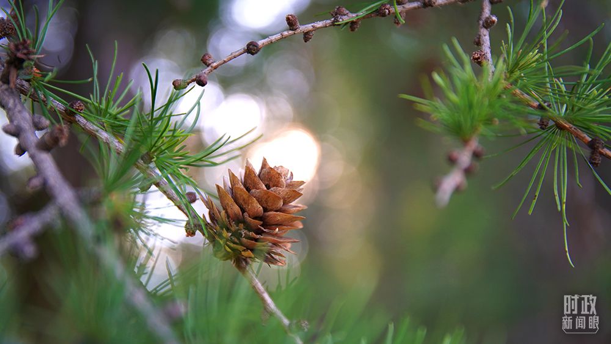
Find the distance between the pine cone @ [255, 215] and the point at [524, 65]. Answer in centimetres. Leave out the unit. 7.9
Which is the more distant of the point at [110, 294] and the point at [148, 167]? point at [148, 167]
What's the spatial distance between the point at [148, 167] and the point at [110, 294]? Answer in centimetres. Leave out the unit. 3.7
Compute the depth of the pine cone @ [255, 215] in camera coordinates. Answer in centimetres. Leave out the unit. 14.1
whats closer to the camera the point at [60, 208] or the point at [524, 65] point at [60, 208]
